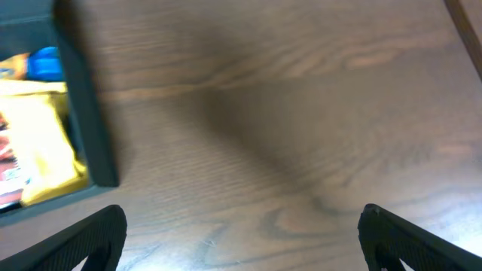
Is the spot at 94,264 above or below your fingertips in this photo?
below
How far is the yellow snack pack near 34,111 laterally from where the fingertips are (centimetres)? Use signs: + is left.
19.2
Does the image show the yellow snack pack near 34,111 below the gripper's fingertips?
no
